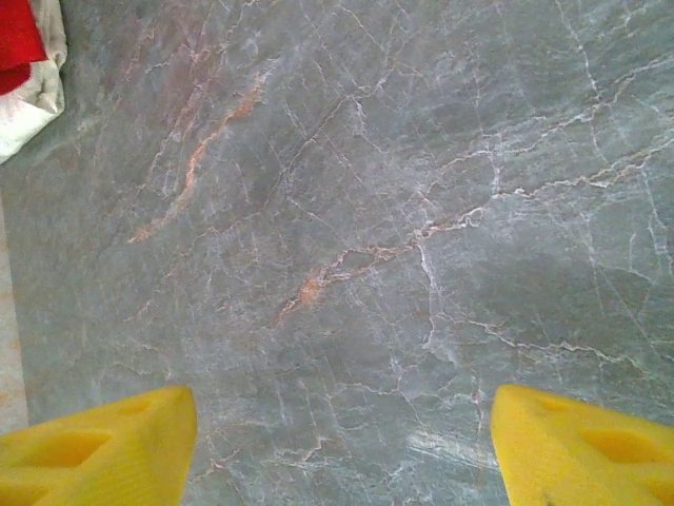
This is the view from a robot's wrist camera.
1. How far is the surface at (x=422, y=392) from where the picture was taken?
about 6.2 in
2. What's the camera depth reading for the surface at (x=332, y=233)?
about 7.1 in
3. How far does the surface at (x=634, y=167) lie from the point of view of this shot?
about 4.3 in
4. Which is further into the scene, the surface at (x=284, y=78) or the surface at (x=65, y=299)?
the surface at (x=65, y=299)
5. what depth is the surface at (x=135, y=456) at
about 2.7 in
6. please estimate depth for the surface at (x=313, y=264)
about 7.4 in
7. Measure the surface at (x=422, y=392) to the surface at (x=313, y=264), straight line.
about 2.8 in
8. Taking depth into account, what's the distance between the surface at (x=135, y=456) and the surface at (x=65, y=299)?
about 16.4 in
